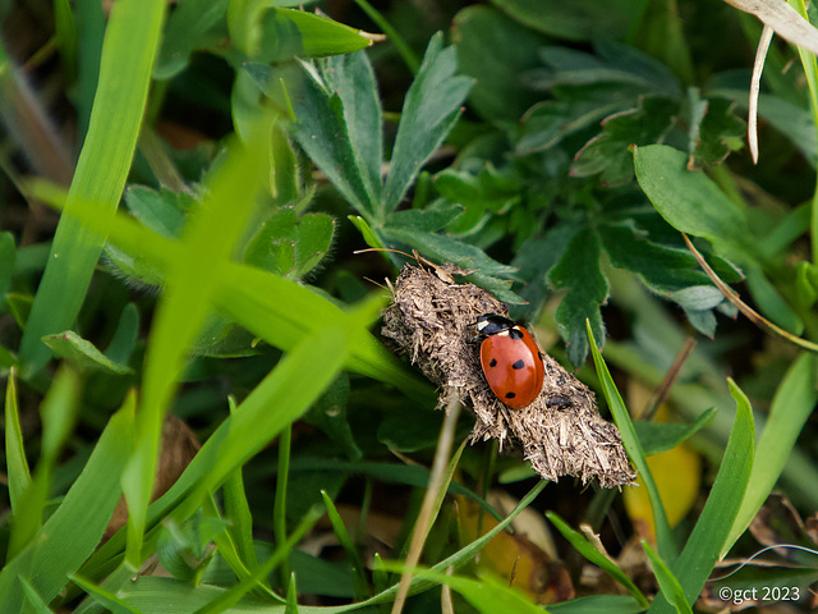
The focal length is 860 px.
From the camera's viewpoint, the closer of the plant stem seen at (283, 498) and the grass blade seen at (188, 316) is the grass blade.
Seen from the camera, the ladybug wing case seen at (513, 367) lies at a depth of 6cm.
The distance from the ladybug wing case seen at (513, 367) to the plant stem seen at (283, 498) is 2cm.
